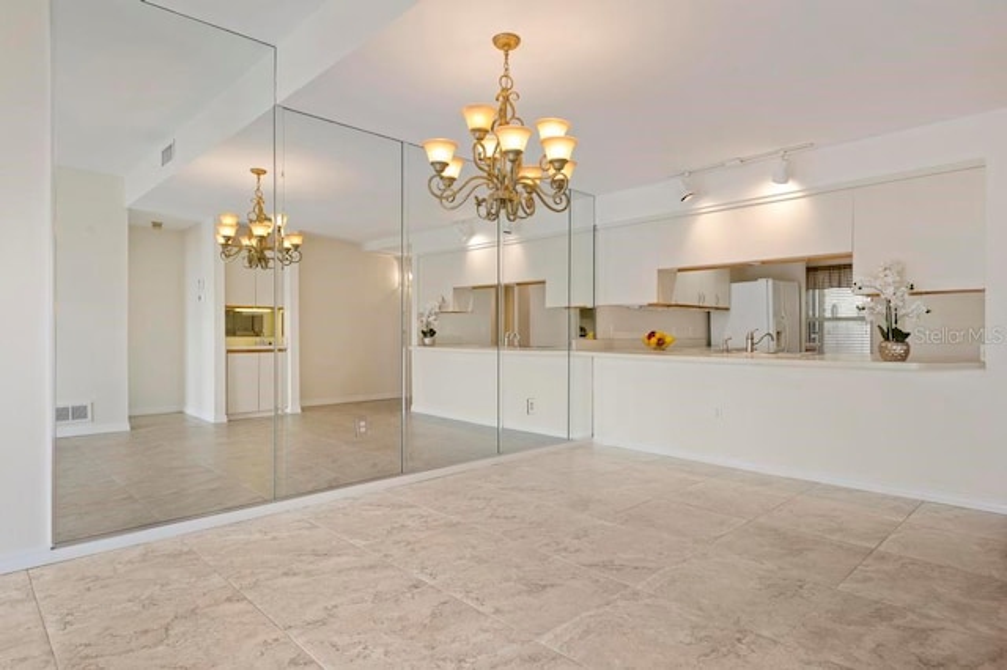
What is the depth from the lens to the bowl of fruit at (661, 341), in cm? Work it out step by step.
Opposite edges: (643, 340), (674, 340)
True size parallel to the image plane ~ 35.5 cm
Apparent size = 674 - 643 = 31 px
Focal length ~ 570 px
Depth = focal length * true size / apparent size = 570 * 35.5 / 31 = 652.7 cm
